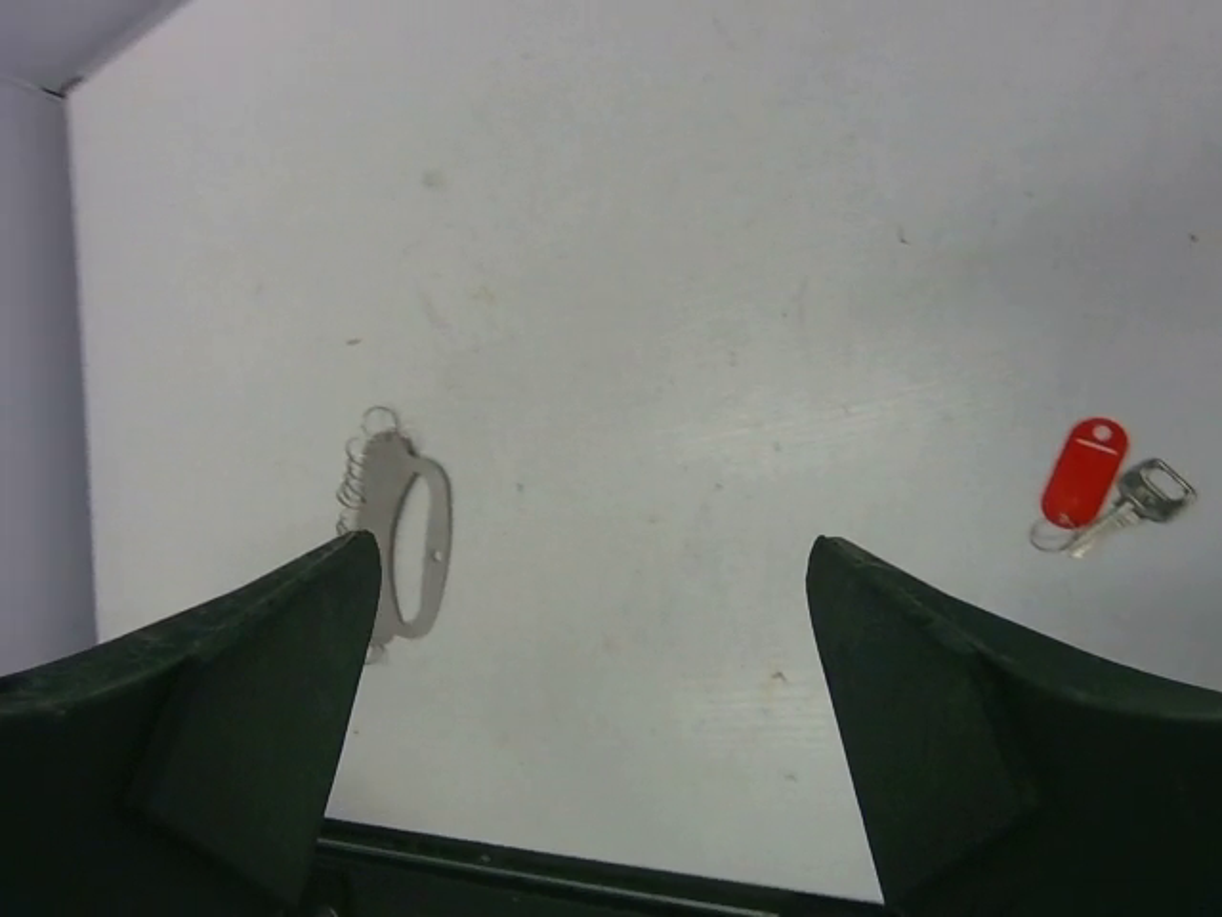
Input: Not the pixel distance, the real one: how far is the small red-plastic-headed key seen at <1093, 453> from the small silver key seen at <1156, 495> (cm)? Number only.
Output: 2.8
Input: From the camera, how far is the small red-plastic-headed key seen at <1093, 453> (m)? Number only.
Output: 0.314
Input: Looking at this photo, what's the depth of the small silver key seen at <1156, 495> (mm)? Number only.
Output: 303
